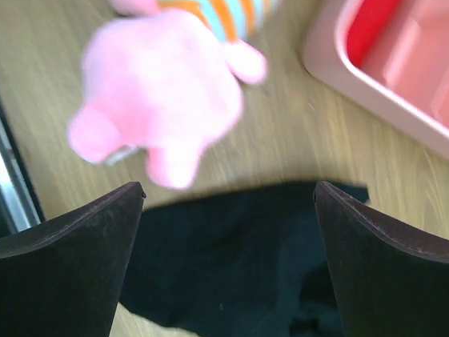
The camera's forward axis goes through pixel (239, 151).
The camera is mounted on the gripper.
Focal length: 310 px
Q: Give the pale pink stuffed toy's location relative to the fingertip point as (x, y, z) in centimetres; axes follow the camera with x right, y down, z forward.
A: -4.1, -5.4, 4.7
